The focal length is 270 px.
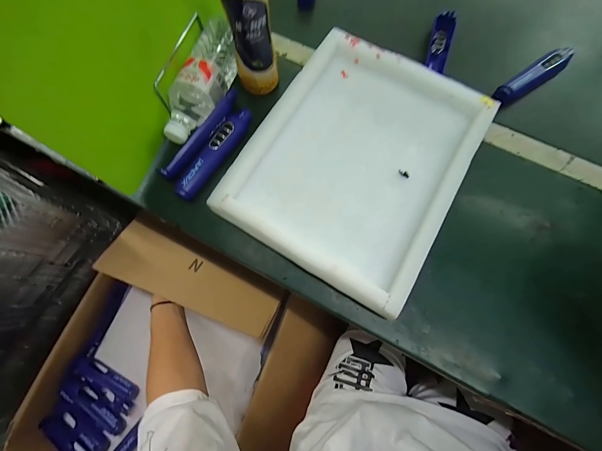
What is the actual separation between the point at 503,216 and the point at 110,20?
70.6 cm

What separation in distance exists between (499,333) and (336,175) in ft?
1.035

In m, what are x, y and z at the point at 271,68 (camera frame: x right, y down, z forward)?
(-0.045, -0.243, 0.415)

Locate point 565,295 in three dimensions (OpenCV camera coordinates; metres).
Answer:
(0.367, 0.097, 0.373)

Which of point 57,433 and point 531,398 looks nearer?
point 531,398

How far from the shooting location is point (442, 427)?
464mm

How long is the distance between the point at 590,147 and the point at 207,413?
0.941 meters

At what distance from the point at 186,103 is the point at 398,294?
0.414m

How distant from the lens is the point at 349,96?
0.424 meters

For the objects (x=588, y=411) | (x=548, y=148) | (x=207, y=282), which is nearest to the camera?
(x=588, y=411)

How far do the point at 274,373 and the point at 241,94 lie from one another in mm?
542

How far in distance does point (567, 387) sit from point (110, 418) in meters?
0.793

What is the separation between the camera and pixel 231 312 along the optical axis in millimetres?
600

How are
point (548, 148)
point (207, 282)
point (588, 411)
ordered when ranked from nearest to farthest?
1. point (588, 411)
2. point (548, 148)
3. point (207, 282)

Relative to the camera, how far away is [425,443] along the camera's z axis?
0.439 metres

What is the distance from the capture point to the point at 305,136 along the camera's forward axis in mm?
404

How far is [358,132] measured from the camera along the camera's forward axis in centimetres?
40.5

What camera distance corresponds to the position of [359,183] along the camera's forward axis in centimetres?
39.8

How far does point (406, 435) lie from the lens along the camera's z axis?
44.0cm

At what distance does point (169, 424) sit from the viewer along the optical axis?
0.314 meters

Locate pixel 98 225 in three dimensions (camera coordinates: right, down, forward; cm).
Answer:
(-44.6, -0.1, 59.2)

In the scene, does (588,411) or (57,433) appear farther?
(57,433)

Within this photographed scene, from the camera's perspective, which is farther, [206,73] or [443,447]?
[443,447]
